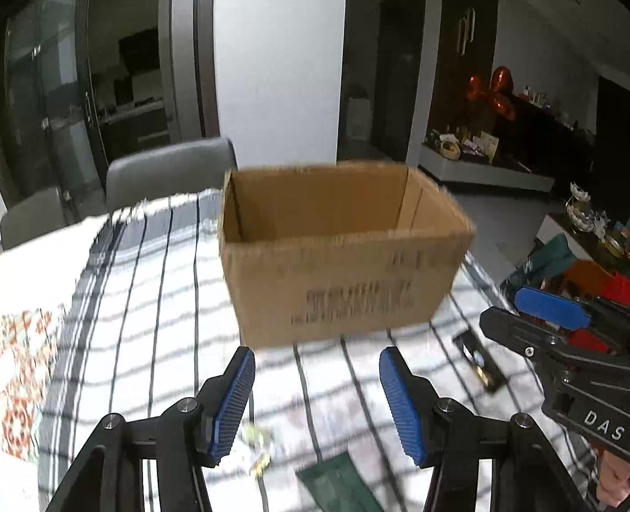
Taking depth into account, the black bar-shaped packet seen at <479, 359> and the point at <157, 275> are 47 cm apart.
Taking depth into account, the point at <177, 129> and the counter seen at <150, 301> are 138 cm apart.
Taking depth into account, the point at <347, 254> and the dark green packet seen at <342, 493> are 21 cm apart.
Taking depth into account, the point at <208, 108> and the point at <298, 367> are 126 cm apart.
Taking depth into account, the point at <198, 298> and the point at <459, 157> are 231 cm apart.
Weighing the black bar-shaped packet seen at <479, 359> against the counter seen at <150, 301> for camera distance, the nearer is the black bar-shaped packet.
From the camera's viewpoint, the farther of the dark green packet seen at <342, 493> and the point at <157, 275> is the point at <157, 275>.
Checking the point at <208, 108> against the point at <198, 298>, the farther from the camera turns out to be the point at <208, 108>.
